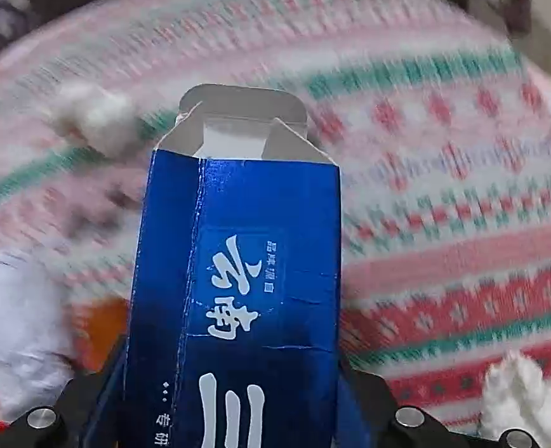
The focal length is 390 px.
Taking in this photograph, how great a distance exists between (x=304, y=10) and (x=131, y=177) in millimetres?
159

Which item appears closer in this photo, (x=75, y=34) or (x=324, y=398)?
(x=324, y=398)

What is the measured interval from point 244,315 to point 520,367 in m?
0.095

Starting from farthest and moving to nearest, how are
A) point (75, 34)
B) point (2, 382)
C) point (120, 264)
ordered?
point (75, 34), point (120, 264), point (2, 382)

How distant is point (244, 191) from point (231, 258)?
19mm

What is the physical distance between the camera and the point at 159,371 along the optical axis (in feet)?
0.292

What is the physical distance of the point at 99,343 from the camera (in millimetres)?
157

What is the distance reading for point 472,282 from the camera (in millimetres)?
144

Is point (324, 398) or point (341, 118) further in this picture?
point (341, 118)

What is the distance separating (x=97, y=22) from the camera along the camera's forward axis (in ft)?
0.990

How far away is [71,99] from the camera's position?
7.41 inches

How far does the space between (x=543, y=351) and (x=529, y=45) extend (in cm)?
61.2

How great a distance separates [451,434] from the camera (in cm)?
7.0

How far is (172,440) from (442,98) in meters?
0.190

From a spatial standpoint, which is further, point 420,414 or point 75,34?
point 75,34

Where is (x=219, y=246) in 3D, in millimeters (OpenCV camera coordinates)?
(-14, 6, 100)

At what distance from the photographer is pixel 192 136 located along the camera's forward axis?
0.116m

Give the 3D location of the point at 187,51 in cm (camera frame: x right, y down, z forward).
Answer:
(-5.5, -11.6, 23.8)

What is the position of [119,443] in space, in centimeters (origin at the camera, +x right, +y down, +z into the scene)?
(-3.8, 5.5, 8.2)

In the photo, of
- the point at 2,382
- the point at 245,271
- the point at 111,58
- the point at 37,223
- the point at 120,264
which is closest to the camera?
the point at 245,271

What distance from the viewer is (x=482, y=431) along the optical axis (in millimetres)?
114

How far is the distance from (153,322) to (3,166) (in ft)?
0.810

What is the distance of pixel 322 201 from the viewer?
0.354ft
